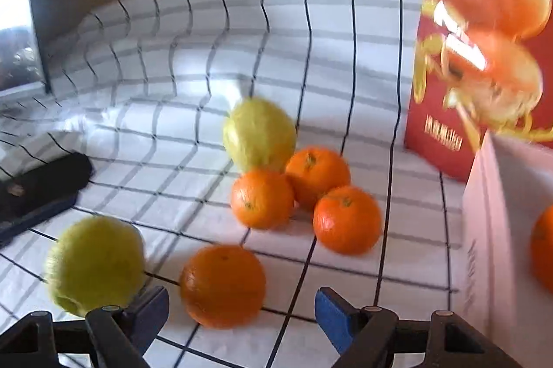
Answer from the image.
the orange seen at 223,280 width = 4.5 cm
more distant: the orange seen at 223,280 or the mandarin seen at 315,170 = the mandarin
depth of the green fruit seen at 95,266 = 16.5 cm
